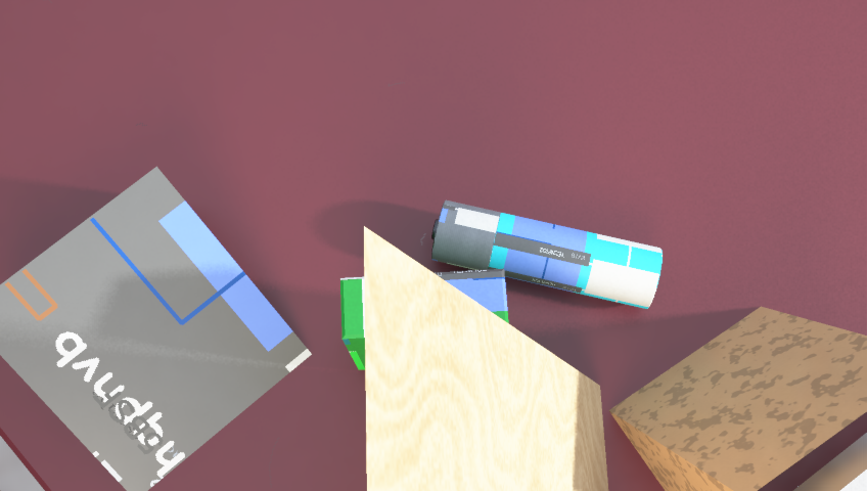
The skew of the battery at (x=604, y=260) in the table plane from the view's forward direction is 75 degrees.
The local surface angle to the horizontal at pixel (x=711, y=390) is 64 degrees.
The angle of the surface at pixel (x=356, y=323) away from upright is 90 degrees.
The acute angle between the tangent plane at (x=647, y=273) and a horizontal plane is 10 degrees.
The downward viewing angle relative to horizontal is 74 degrees.
